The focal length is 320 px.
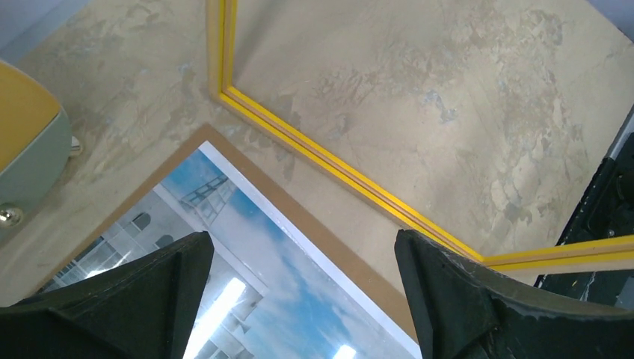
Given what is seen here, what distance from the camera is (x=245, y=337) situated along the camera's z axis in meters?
0.372

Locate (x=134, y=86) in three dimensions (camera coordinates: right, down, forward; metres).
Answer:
(-0.230, -0.118, 0.392)

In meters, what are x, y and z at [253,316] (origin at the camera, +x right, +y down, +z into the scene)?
(-0.080, 0.158, 0.377)

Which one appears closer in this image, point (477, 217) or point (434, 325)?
point (434, 325)

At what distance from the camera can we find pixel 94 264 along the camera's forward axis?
0.354 meters

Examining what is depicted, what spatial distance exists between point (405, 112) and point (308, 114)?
0.140 meters

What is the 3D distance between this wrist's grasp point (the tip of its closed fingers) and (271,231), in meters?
0.255

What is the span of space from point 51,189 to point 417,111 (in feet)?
1.529

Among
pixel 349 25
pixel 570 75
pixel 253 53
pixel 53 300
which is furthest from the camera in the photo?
pixel 570 75

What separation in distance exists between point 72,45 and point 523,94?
628 mm

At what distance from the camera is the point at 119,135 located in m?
0.380

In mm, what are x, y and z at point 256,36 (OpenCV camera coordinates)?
(-88, -196, 430)

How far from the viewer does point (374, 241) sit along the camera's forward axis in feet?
1.381

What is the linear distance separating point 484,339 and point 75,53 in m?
0.496

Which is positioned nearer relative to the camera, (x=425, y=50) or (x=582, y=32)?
(x=425, y=50)

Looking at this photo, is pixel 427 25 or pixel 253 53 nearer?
pixel 253 53

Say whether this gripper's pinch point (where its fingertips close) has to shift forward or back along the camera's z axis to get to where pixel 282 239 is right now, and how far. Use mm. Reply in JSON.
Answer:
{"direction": "forward", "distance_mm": 248}

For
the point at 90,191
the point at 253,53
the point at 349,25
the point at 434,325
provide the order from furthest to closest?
the point at 349,25 → the point at 253,53 → the point at 90,191 → the point at 434,325

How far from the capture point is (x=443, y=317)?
101 mm

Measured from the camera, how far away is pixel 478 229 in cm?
45.0

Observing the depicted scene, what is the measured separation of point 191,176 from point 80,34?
22.2 cm

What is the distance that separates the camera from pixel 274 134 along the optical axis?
1.343 feet

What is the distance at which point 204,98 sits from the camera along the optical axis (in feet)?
1.331

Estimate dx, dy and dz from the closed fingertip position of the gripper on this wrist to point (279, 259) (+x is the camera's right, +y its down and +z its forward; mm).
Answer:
(-44, 68, 244)

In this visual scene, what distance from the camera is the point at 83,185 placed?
36.6 centimetres

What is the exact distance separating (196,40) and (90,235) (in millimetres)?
269

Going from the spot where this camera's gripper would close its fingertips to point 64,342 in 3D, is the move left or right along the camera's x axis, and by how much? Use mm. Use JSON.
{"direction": "left", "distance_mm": 44}
